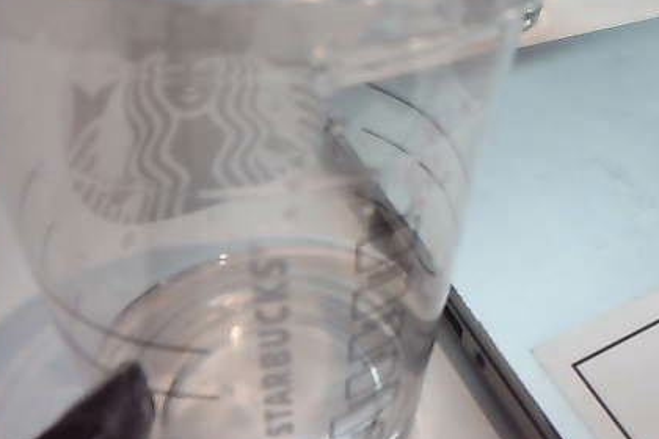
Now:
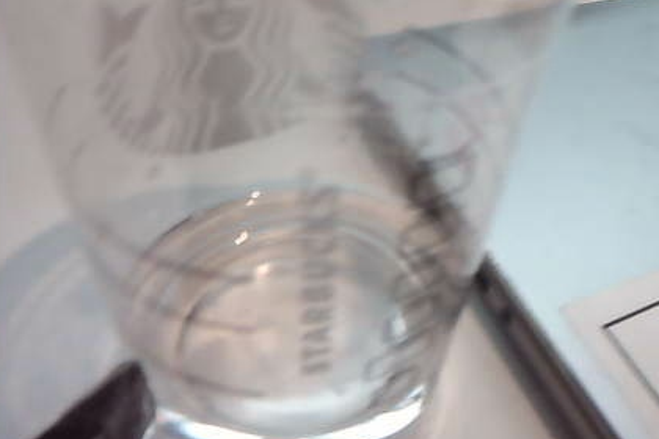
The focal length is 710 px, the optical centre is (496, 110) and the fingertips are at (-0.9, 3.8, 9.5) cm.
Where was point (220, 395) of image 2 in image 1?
out of view
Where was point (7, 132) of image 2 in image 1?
out of view
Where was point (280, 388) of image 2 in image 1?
out of view
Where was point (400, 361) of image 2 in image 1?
[365, 416]
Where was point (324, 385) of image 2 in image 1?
out of view
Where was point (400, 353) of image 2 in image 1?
[363, 409]
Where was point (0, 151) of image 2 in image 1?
out of view
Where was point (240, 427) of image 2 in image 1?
out of view
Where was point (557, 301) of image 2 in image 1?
[528, 343]
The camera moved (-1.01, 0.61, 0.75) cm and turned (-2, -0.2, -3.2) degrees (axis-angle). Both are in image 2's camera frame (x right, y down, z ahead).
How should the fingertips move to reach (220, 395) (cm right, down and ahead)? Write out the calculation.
Same point in image 1: out of view, so can't triangulate
Depth by eye ≈ 11.6 cm
Right of the camera = (x − centre x) × depth / focal length = (220 − 496) × 11.6 / 710 = -4.5 cm
Down from the camera = (y − centre y) × depth / focal length = (395 − 110) × 11.6 / 710 = 4.7 cm
Offset = (right, down, depth) − fingertips = (-4.5, 4.7, 11.6) − (-0.9, 3.8, 9.5) = (-3.6, 0.9, 2.1) cm
Between the fingers? no
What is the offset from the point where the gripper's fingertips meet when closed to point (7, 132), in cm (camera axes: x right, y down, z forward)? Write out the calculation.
Same point in image 1: out of view, so can't triangulate
Depth by eye ≈ 22.2 cm
Right of the camera = (x − centre x) × depth / focal length = (7 − 496) × 22.2 / 710 = -15.3 cm
Down from the camera = (y − centre y) × depth / focal length = (132 − 110) × 22.2 / 710 = 0.7 cm
Offset = (right, down, depth) − fingertips = (-15.3, 0.7, 22.2) − (-0.9, 3.8, 9.5) = (-14.4, -3.1, 12.7) cm
Between the fingers? no
